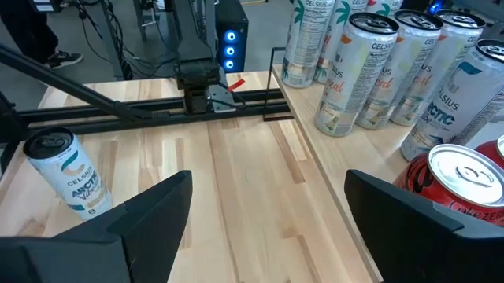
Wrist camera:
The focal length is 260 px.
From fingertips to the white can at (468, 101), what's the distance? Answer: approximately 26.8 cm
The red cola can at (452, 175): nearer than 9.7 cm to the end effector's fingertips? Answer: nope
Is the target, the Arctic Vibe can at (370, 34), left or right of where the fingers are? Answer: right
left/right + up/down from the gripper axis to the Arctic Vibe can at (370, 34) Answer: 11.4 cm right / 6.6 cm up
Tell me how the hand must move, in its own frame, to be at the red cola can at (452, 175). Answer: 13.0 cm right / 3.0 cm down / 6.0 cm forward
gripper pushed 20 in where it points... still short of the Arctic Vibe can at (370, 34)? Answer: nope
